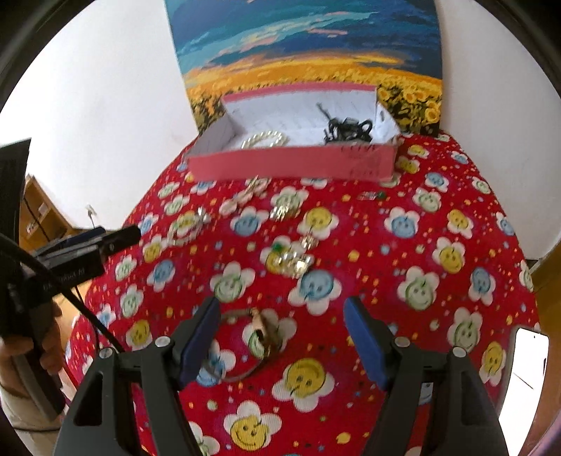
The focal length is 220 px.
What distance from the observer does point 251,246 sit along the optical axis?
0.21m

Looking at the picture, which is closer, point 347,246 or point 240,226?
point 347,246

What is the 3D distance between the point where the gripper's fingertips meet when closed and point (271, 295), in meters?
0.04

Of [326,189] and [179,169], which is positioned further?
[179,169]

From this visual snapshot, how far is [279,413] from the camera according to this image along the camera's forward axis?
110 mm

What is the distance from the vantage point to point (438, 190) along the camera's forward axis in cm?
20.5

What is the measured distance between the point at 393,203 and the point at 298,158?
4.56 inches

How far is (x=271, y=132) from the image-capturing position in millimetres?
334

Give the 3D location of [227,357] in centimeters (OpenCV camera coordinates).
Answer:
(-4.0, 8.6, 14.2)

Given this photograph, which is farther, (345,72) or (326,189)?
(345,72)

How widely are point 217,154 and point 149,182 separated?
562 millimetres

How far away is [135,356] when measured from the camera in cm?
6.2

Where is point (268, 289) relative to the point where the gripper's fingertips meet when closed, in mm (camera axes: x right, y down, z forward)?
(-12, 1, 44)

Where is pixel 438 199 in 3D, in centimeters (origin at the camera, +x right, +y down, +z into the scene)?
(18.1, -5.0, 19.6)

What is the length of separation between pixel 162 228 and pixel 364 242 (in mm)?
240

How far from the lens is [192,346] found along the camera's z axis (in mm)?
71

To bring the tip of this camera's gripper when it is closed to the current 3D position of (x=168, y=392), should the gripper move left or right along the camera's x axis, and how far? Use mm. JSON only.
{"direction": "left", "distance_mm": 35}

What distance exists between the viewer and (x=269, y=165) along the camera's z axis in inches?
9.62

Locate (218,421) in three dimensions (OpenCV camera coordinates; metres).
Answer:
(-0.045, 0.128, 0.110)

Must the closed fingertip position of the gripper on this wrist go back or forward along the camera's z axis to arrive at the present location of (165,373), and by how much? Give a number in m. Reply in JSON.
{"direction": "back", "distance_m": 0.075}

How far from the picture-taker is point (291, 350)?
0.455 ft

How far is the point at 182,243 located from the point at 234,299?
10.2 cm

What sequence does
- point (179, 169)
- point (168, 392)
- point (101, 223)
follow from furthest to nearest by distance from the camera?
point (101, 223) → point (179, 169) → point (168, 392)

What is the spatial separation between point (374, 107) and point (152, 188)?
0.41 metres

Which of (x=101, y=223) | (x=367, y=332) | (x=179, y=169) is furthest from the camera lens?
(x=101, y=223)

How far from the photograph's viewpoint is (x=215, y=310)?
0.10m

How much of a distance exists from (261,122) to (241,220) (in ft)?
0.79
